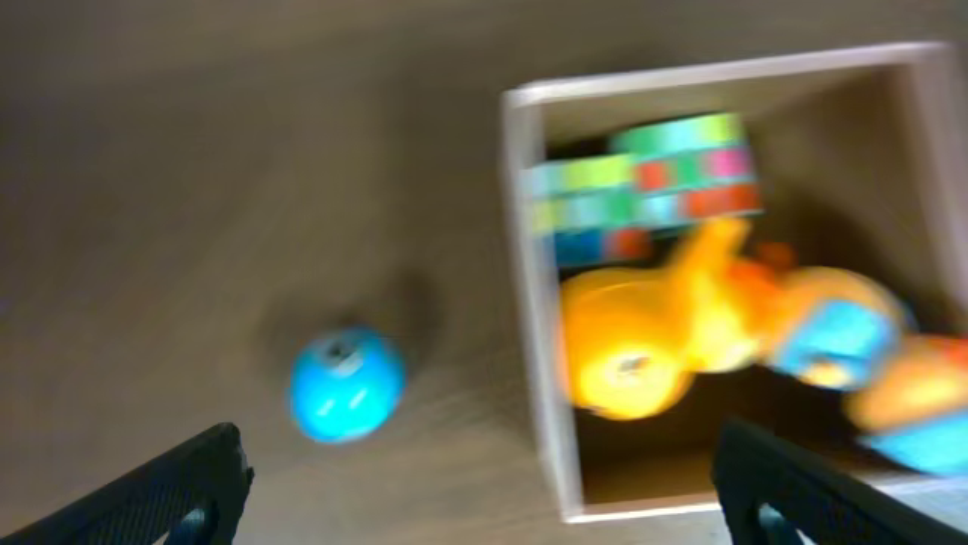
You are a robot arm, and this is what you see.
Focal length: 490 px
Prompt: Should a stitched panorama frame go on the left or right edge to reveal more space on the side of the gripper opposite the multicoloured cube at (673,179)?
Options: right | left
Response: left

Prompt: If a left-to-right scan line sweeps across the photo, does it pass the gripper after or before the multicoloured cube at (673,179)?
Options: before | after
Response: before

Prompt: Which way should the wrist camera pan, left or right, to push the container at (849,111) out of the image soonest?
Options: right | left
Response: left

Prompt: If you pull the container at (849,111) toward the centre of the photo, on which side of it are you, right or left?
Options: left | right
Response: left

